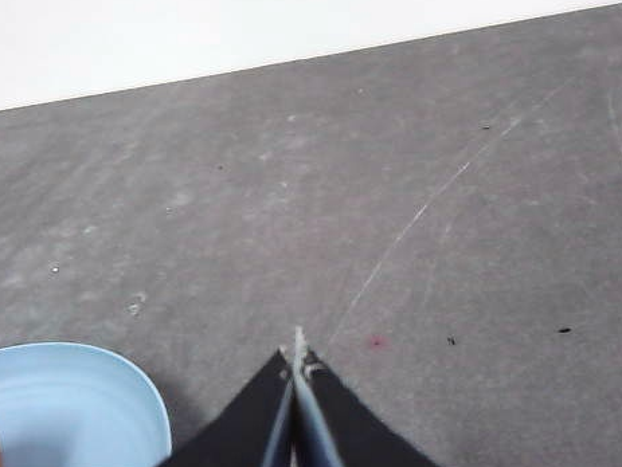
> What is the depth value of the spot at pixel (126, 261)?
Around 16.6 inches.
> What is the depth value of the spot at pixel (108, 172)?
Around 22.2 inches.
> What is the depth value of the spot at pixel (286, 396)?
Around 4.2 inches.
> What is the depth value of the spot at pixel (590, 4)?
Around 28.2 inches.
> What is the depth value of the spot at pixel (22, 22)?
Around 30.2 inches.
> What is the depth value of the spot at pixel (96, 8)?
Around 29.6 inches.
